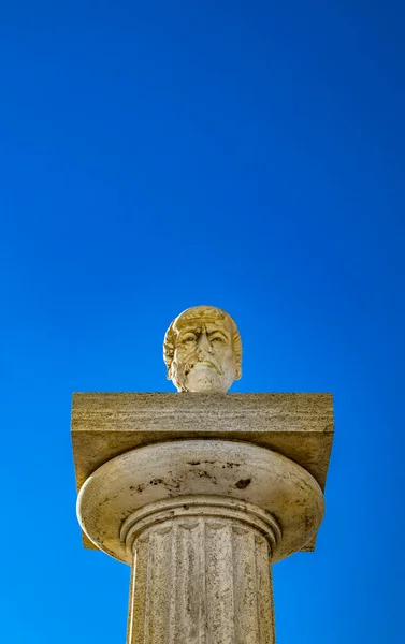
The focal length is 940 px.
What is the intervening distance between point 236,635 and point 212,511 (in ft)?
3.14

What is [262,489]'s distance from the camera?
6832 mm

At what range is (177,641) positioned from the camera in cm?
598

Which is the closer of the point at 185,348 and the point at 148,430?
the point at 148,430

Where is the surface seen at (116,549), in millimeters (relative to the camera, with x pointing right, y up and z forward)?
(-681, -1799, 7430)

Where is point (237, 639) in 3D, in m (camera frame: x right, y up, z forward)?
(0.23, -2.04, 6.03)

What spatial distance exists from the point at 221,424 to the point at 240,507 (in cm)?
61

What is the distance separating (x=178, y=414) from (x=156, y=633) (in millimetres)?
1595

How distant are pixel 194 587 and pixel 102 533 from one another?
4.13 ft

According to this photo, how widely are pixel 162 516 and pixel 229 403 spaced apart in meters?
0.97

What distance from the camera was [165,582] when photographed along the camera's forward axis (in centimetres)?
632

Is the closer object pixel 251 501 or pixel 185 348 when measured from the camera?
pixel 251 501

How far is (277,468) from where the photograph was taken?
6.86 meters

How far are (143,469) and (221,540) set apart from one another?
30.2 inches

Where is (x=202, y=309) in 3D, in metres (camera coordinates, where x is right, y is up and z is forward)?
(0.00, 0.11, 8.49)

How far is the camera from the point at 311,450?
7000 mm

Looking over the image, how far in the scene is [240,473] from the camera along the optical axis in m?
6.76

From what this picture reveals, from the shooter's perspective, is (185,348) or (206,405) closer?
(206,405)

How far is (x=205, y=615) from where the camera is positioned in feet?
20.0

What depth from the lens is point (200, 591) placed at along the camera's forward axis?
244 inches

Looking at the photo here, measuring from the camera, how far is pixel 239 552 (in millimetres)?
6523
